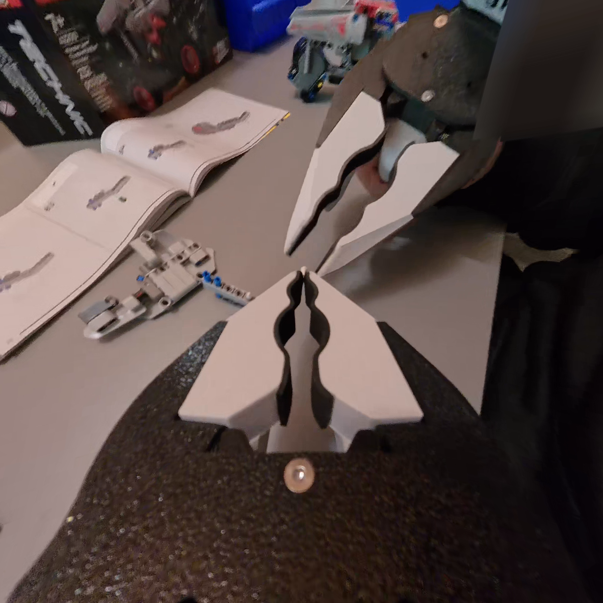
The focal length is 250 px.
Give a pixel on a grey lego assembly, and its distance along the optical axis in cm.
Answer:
(156, 284), 18.5 cm

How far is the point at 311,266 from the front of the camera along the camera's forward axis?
0.708ft

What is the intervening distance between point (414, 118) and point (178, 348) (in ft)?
0.69

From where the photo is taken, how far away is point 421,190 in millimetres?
141

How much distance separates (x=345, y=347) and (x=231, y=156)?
0.891 ft

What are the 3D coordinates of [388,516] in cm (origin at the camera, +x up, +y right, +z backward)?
(-3.8, 1.5, -4.5)

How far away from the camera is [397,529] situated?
1.70 inches

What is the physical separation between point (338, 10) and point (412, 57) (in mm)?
246

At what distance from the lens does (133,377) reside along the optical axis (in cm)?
16.7

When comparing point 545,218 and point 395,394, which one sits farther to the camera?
point 545,218

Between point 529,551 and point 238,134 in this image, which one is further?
point 238,134

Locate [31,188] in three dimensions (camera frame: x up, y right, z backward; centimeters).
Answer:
(11.1, -26.6, -25.0)

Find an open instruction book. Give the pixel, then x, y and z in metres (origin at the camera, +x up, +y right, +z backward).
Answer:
(98,202), at (0.089, -0.182, -0.227)

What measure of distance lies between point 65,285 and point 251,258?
143 mm

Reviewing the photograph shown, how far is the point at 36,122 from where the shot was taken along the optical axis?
26.6 cm

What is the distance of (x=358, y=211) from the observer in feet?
0.82

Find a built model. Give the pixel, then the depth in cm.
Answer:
(326,49), 31.8 cm

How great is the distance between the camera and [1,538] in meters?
0.13

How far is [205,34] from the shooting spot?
0.35 m

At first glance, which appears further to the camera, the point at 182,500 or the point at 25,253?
the point at 25,253
